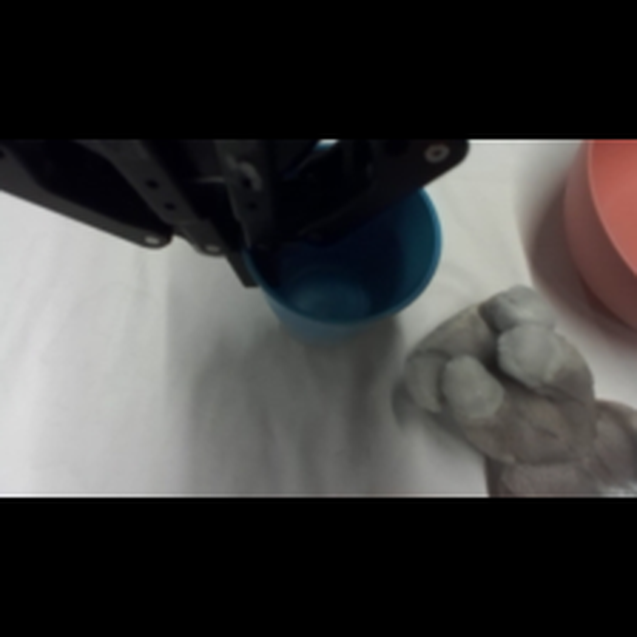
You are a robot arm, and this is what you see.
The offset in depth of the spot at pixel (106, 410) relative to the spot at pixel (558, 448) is 2.5 in.
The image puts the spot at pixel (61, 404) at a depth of 8.4 in.
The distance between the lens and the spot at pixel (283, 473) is 7.6 in.
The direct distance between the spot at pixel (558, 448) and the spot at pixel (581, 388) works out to 1.1 in.
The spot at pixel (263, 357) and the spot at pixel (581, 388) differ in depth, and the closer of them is the spot at pixel (581, 388).
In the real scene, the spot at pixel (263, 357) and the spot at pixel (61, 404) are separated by 5.1 in, point to point.
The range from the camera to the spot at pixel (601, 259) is 6.5 in.
